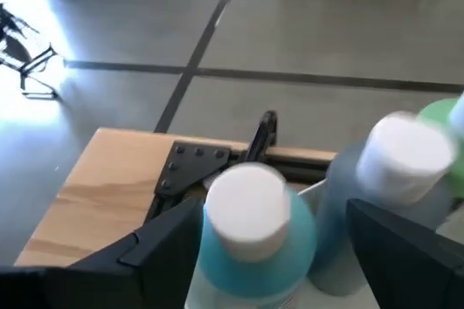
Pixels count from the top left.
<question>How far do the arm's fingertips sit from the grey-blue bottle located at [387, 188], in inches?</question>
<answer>1.6 inches, roughly.</answer>
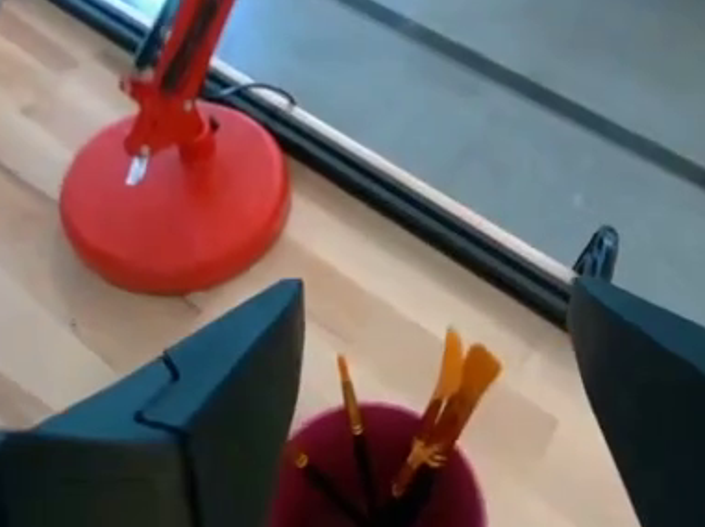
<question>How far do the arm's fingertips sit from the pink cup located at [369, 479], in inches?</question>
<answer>5.1 inches, roughly.</answer>
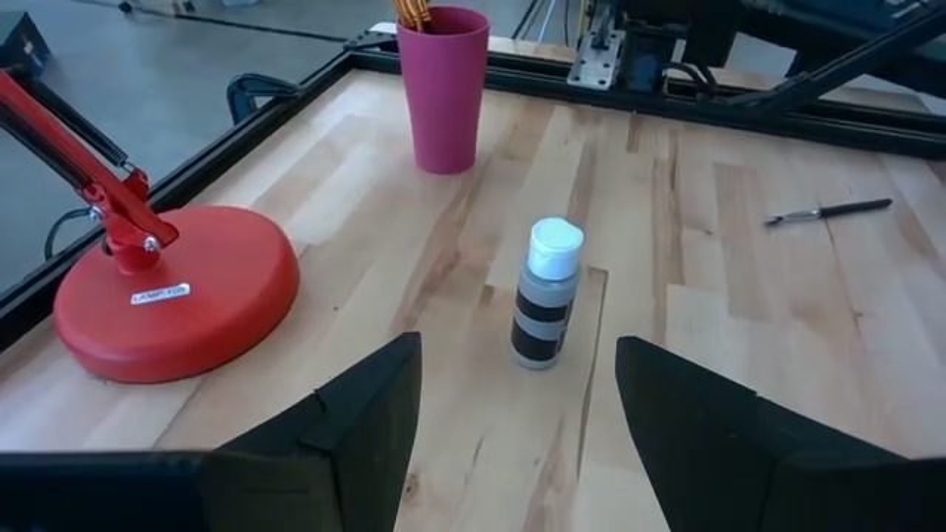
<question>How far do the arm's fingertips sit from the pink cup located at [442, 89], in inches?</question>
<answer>13.4 inches, roughly.</answer>
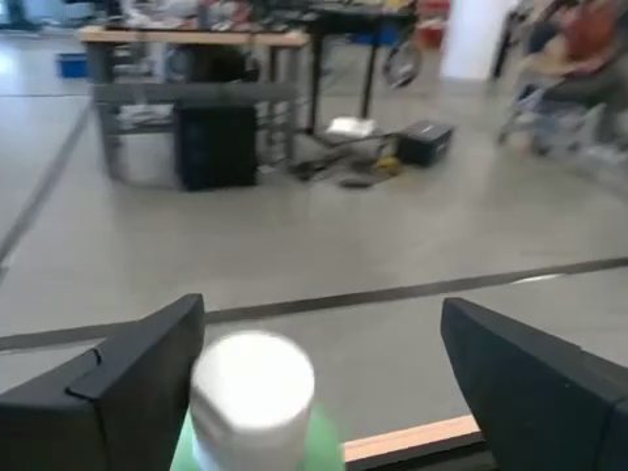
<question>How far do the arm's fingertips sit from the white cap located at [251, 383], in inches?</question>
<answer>1.1 inches, roughly.</answer>
